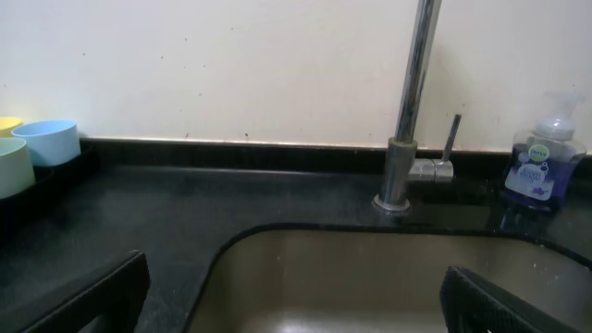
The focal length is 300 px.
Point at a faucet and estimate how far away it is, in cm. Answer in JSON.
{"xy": [405, 169], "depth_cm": 39.4}
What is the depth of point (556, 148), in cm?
40.4
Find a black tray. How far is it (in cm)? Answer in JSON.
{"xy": [25, 204], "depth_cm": 37.9}
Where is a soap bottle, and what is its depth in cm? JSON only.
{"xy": [548, 154], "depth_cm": 40.8}
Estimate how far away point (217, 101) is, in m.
0.47
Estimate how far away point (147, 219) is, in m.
0.39
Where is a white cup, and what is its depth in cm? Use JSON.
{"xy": [17, 176], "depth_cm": 37.6}
